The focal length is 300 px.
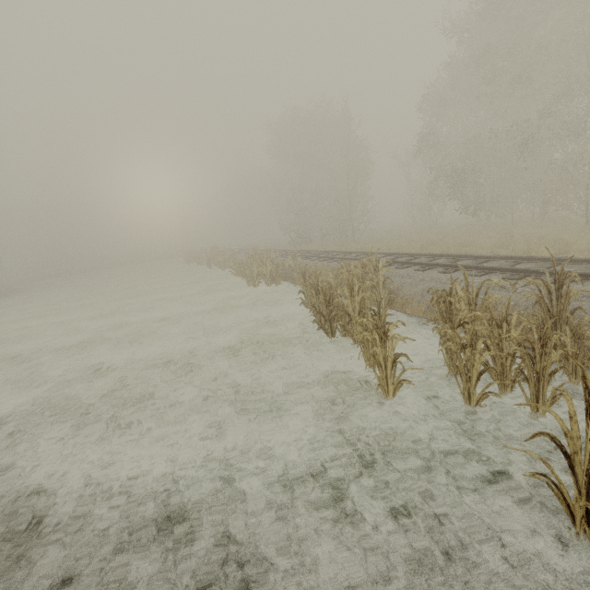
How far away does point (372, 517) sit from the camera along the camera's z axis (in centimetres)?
325

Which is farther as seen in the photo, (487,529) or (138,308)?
(138,308)

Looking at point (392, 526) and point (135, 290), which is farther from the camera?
point (135, 290)

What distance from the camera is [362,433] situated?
14.8 ft

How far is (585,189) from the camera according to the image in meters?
14.9

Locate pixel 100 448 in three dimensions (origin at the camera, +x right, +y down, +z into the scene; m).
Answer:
(-3.35, 2.64, 5.07)

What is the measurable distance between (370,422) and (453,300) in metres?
2.67

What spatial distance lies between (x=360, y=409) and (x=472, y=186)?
1980 centimetres

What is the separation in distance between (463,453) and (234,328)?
7.90m

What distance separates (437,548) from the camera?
9.34 feet

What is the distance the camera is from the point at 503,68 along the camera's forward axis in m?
16.5

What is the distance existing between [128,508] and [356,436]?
10.5 ft

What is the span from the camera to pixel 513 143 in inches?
737

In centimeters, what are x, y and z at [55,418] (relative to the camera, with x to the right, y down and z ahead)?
(-504, 261, 622)

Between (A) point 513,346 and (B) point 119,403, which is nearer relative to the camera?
(A) point 513,346

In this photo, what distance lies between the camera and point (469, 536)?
114 inches

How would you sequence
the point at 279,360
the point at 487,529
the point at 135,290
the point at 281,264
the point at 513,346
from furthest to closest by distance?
the point at 135,290, the point at 281,264, the point at 279,360, the point at 513,346, the point at 487,529

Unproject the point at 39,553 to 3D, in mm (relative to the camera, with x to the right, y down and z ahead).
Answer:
(-2932, 2964, 3381)

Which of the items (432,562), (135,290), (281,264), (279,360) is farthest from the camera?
(135,290)

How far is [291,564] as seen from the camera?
2902 mm

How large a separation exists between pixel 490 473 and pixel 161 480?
170 inches

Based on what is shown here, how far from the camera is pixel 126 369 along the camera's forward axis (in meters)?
8.30
